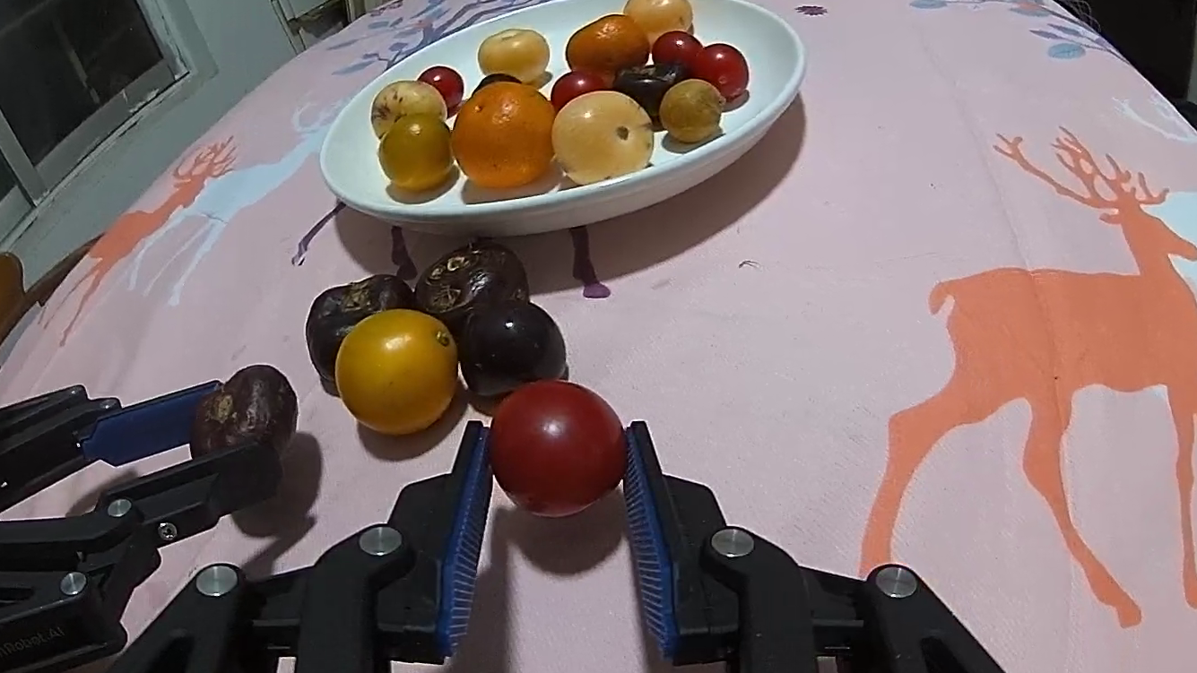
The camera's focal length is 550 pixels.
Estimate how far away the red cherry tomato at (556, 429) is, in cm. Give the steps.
Actual size ≈ 3.0 cm
Endpoints: (556, 379), (556, 517)
Size in pixels = 517 - 379 = 138 px
Distance = focal length · actual size / size in pixels = 550 · 3.0 / 138 = 12.0 cm
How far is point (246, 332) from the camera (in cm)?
23.0
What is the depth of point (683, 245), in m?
0.20
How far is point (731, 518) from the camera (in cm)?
12.6
